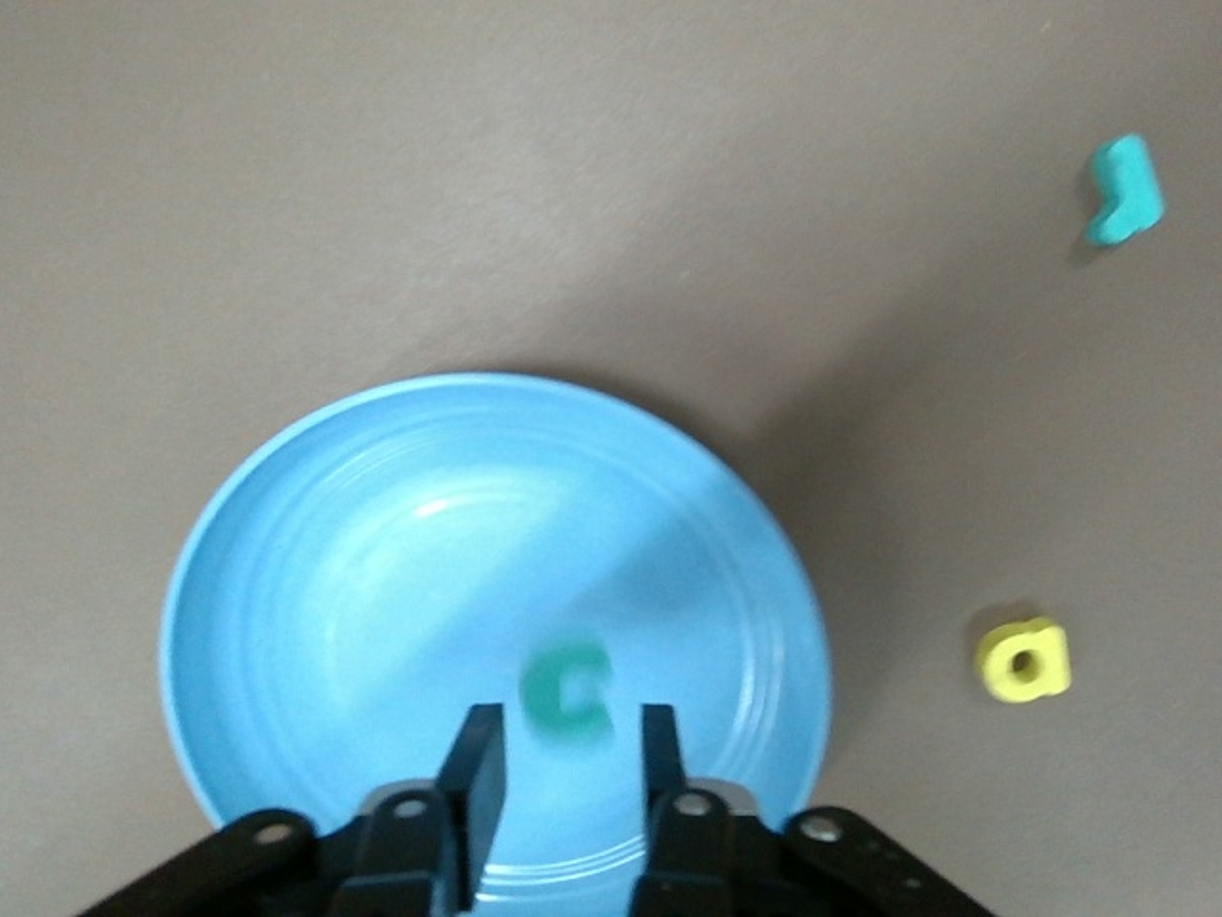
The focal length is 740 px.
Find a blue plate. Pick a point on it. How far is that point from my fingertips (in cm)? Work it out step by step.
Where the fingertips would meet: pixel (570, 746), depth ~ 16.4 cm
Blue plate: pixel (443, 545), depth ~ 22.4 cm
Forward = object depth - fingertip depth = 22.4 - 16.4 = 6.0 cm
Right of the fingertips ~ -4.2 cm
Down from the fingertips ~ -3.8 cm
Straight-line distance = sqrt(forward**2 + right**2 + down**2) = sqrt(6.0**2 + (-4.2)**2 + (-3.8)**2) = 8.3 cm
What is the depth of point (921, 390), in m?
0.217
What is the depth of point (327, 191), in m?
0.207
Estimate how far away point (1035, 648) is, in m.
0.230
